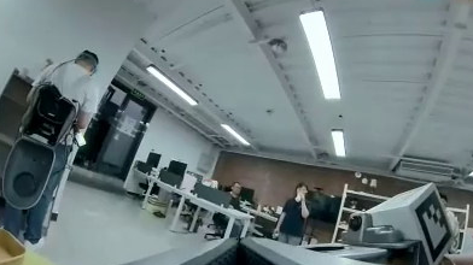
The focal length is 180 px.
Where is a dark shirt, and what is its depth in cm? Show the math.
Location: (293, 221)
Edges: (290, 234), (296, 200)
Span in pixels = sqrt((296 - 290)^2 + (234 - 200)^2) = 35 px
Real span ≈ 51.4 cm
Distance from the camera = focal length * real span / span in pixels = 180 * 51.4 / 35 = 264.3 cm
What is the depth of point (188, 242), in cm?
275.9
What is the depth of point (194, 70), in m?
3.135
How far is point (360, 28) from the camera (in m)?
1.443
